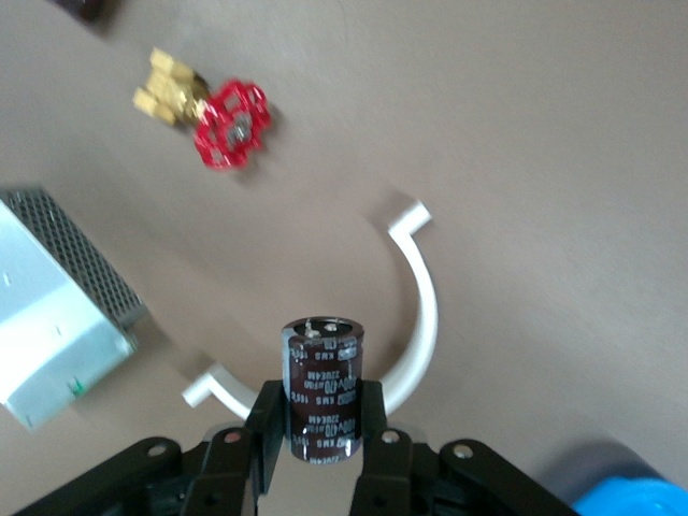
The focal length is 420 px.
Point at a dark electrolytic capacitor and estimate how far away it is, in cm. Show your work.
Location: (319, 383)
Edge pixels: (323, 317), (323, 463)
Apparent size = 463 - 317 = 146 px
Actual size ≈ 5.3 cm
Depth = focal length × actual size / apparent size = 420 × 5.3 / 146 = 15.2 cm
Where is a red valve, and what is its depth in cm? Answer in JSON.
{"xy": [227, 122], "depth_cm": 21.6}
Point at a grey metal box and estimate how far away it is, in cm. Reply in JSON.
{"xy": [53, 311], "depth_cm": 25.0}
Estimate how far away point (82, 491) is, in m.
0.093
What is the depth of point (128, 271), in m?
0.282
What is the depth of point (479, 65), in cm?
24.3
